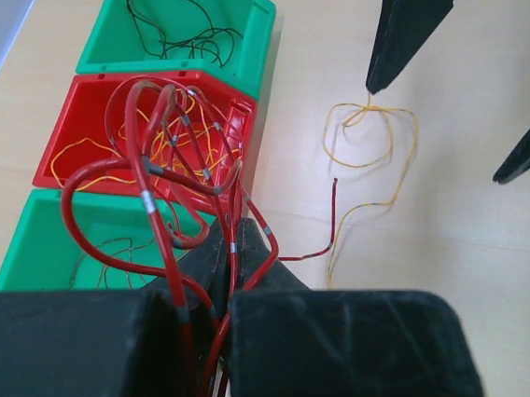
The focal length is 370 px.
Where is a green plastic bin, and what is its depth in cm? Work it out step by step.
Position in the image: (234, 6)
Opposite edges: (99, 14), (270, 38)
Size in pixels = √((270 − 99)² + (38 − 14)²) = 173 px
Actual size ≈ 18.4 cm
Distance from the camera = focal length × actual size ÷ size in pixels = 370 × 18.4 ÷ 173 = 39.4 cm
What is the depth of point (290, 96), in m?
0.378
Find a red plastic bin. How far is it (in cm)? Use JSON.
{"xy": [78, 122], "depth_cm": 35.8}
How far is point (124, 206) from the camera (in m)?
0.291
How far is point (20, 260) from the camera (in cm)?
30.8
